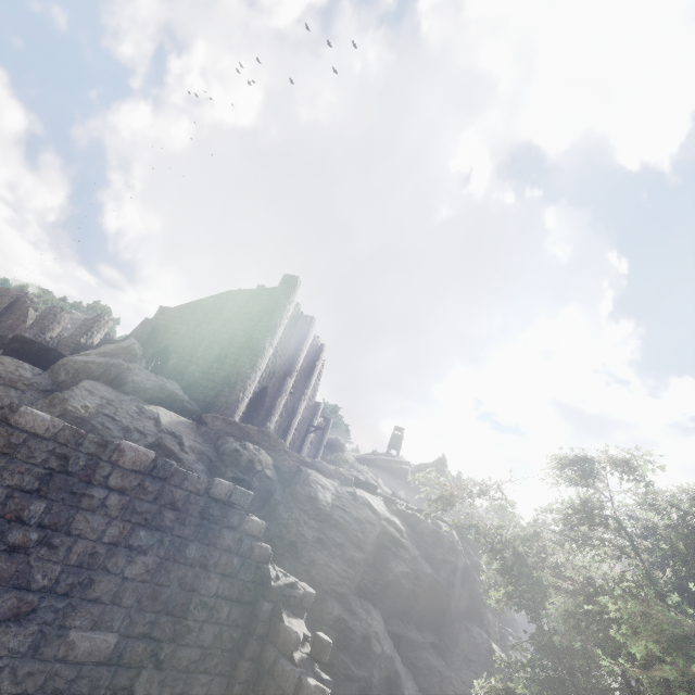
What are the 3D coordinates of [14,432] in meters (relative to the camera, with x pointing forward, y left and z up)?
(5.80, 5.56, -1.42)

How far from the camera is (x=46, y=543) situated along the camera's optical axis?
580 cm

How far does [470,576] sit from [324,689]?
14.3 meters

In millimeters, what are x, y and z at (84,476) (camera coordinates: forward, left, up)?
(6281, 4760, -2326)

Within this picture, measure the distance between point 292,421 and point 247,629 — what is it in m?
23.0

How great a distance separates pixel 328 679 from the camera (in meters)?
6.73

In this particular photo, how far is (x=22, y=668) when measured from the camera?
537 cm

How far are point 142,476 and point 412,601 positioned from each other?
14.6 meters

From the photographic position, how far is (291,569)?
46.4 feet

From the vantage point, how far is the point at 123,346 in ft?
61.1

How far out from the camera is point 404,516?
19.0 meters

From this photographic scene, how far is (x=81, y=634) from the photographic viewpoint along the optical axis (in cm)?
586

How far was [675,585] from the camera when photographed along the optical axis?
6.75m

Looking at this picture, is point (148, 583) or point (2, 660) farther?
point (148, 583)

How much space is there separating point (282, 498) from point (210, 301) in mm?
17266

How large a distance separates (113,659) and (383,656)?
10453 mm

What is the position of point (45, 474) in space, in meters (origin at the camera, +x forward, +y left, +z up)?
(5.95, 5.18, -2.17)

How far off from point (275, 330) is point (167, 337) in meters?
8.36

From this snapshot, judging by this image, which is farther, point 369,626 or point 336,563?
point 336,563

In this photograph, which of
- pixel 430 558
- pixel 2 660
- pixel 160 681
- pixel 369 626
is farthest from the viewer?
pixel 430 558

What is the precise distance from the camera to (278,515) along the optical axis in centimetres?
1551

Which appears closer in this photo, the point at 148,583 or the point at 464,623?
the point at 148,583

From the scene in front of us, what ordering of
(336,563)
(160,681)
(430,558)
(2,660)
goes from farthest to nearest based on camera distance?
(430,558) → (336,563) → (160,681) → (2,660)
